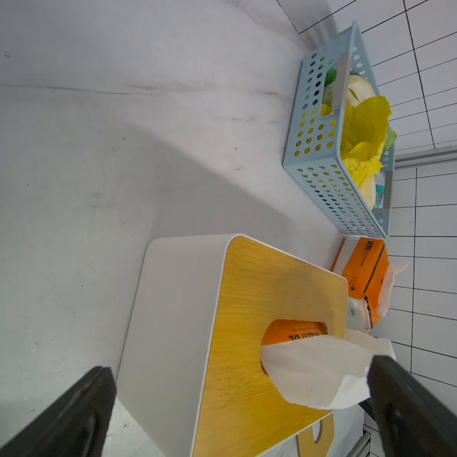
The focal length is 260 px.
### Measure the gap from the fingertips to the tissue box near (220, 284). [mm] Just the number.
55

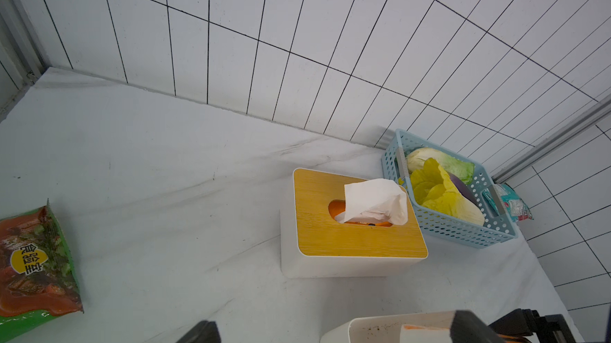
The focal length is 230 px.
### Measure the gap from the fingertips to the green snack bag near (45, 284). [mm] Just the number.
298

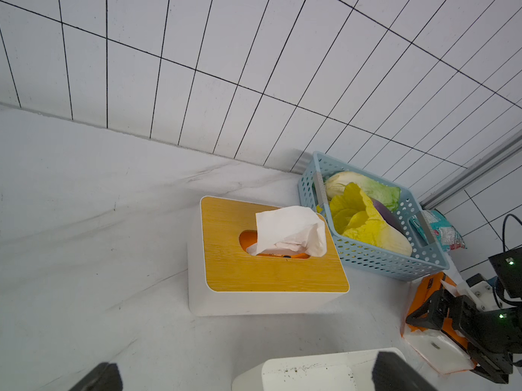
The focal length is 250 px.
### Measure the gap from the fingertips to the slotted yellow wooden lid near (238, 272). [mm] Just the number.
205

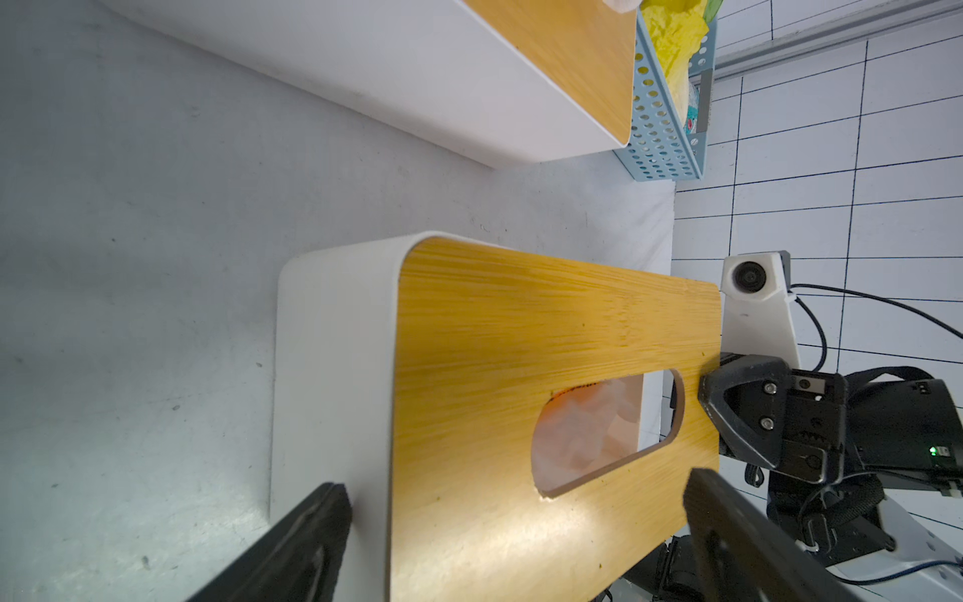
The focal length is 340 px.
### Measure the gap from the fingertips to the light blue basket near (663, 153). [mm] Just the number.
403

